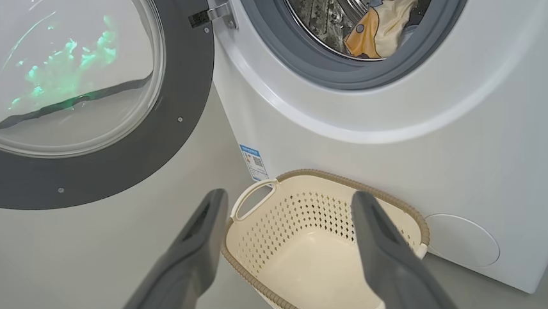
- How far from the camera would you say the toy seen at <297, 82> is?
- not in frame
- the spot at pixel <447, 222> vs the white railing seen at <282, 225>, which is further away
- not found
- Give me the direct distance from the spot at pixel <77, 261> to the spot at pixel <319, 40>.
- 69.4 cm
